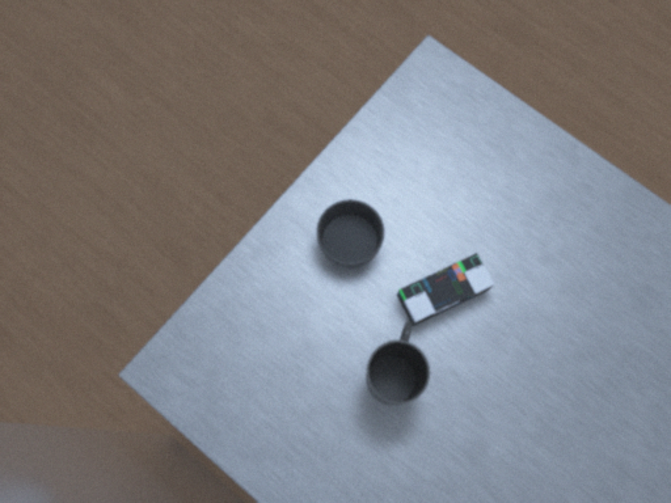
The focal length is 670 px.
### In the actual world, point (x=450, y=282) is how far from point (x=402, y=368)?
about 146 mm

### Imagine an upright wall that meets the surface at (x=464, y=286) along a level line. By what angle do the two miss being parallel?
about 90 deg

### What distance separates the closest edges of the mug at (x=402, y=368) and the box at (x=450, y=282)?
about 12 mm

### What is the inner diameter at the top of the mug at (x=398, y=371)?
about 79 mm

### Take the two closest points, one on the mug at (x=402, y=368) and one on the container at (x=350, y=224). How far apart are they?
about 108 mm

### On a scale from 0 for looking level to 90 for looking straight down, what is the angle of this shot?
about 74 deg

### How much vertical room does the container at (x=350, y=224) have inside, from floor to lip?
about 46 mm

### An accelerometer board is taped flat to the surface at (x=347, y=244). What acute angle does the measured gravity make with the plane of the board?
about 90 deg

